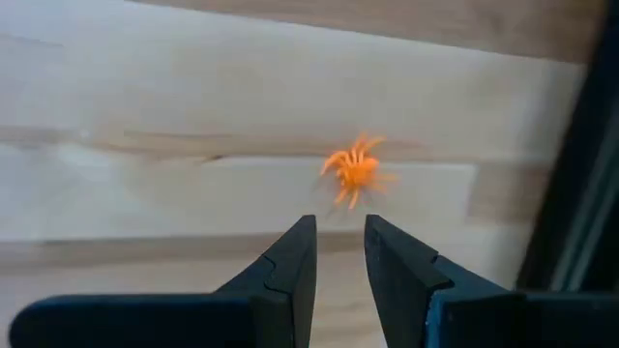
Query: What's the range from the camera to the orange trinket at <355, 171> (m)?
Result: 0.147 m.
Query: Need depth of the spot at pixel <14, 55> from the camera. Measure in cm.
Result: 10.3 cm.
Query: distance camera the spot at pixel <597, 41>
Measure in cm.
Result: 15.6 cm.
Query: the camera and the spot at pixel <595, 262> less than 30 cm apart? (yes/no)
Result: Yes.
